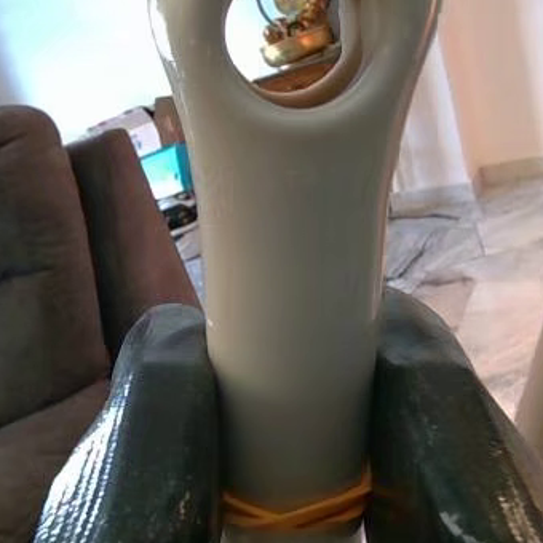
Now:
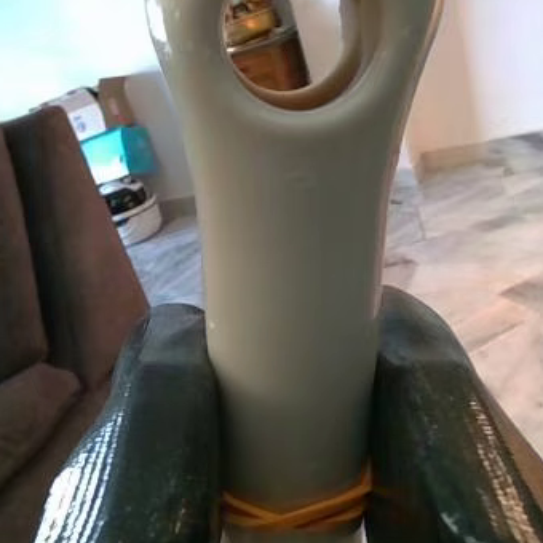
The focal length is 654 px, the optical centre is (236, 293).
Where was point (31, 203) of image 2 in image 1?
[94, 224]
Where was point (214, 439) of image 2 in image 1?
on the gripper
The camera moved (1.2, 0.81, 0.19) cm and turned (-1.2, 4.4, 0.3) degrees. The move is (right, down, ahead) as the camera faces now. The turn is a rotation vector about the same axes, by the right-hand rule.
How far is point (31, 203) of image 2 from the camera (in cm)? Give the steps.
Match in image 1: (94, 224)
Lens distortion: small
With the camera's turn undone = (94, 224) rotated by (1.2, -4.4, -0.3) degrees = (40, 209)
Disparity in x = 40 - 31 = 9 px, too small to triangulate
Depth ~ 89.8 cm
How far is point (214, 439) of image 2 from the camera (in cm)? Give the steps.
Match in image 1: it moves with the camera, so can't triangulate
Depth ~ 7.0 cm
